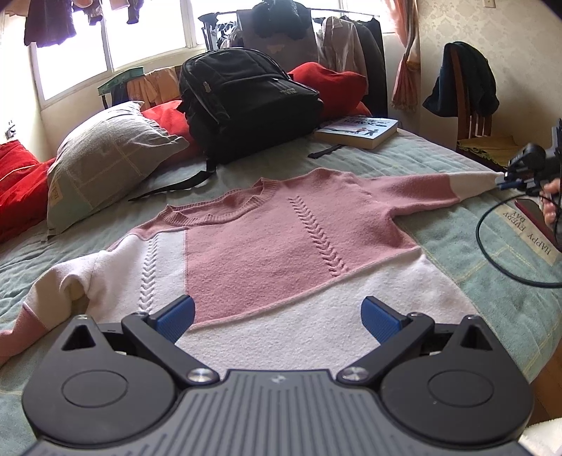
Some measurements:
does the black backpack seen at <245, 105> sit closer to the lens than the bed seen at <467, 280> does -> nope
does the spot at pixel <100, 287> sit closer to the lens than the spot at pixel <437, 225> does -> yep
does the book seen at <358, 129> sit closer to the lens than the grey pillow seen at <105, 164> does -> nope
